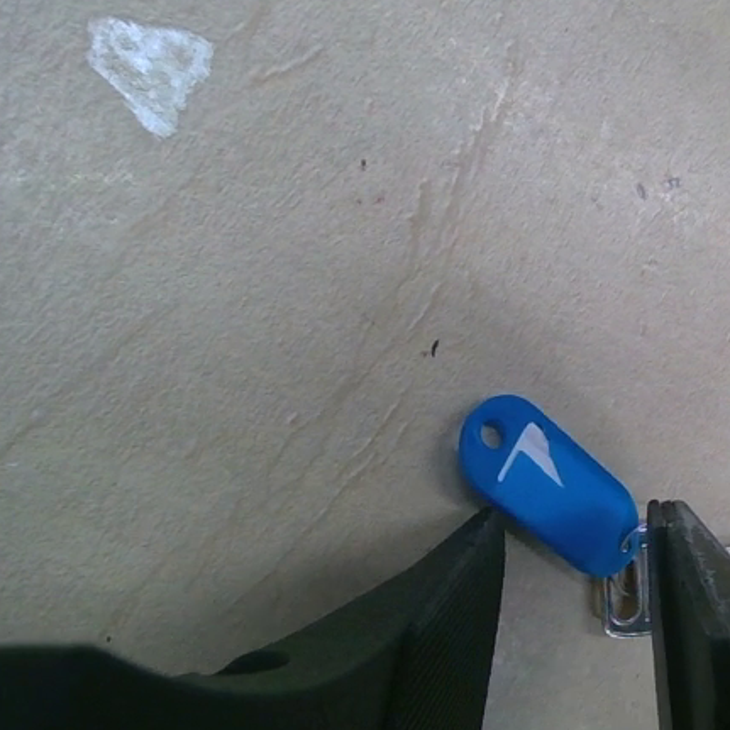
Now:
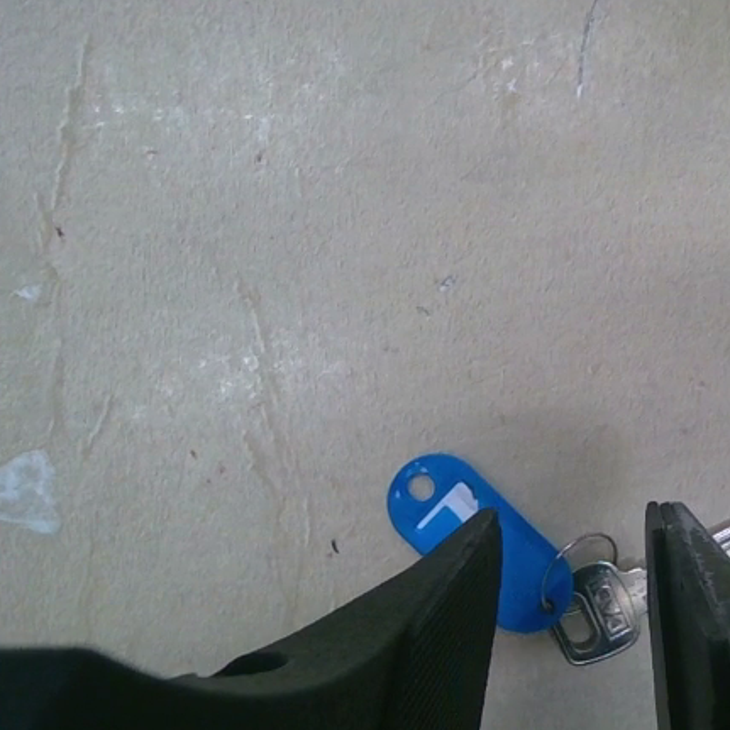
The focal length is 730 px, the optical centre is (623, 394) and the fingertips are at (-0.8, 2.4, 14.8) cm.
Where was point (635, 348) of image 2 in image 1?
out of view
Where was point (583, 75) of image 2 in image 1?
out of view
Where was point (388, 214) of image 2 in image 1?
[665, 90]
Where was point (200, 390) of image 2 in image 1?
[413, 110]
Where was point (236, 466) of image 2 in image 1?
[395, 205]
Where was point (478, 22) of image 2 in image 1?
out of view
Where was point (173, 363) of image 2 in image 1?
[405, 65]
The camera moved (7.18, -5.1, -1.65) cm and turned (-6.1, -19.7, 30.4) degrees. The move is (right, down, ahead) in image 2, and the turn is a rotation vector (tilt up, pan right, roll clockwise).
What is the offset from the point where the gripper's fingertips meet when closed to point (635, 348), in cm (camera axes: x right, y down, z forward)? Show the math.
Same point in image 1: out of view, so can't triangulate
Depth ≈ 17.2 cm
Right of the camera = (x − centre x) × depth ÷ focal length = (635 − 623) × 17.2 ÷ 730 = 0.3 cm
Down from the camera = (y − centre y) × depth ÷ focal length = (348 − 394) × 17.2 ÷ 730 = -1.1 cm
From the fingertips = (right, down, depth) − fingertips = (0.3, -1.1, 17.2) − (-0.8, 2.4, 14.8) = (1.1, -3.5, 2.4) cm
Between the fingers? no
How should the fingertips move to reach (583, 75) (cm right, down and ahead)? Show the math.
Same point in image 1: out of view, so can't triangulate
Depth ≈ 16.7 cm
Right of the camera = (x − centre x) × depth ÷ focal length = (583 − 623) × 16.7 ÷ 730 = -0.9 cm
Down from the camera = (y − centre y) × depth ÷ focal length = (75 − 394) × 16.7 ÷ 730 = -7.3 cm
From the fingertips = (right, down, depth) − fingertips = (-0.9, -7.3, 16.7) − (-0.8, 2.4, 14.8) = (-0.1, -9.7, 1.9) cm
Between the fingers? no
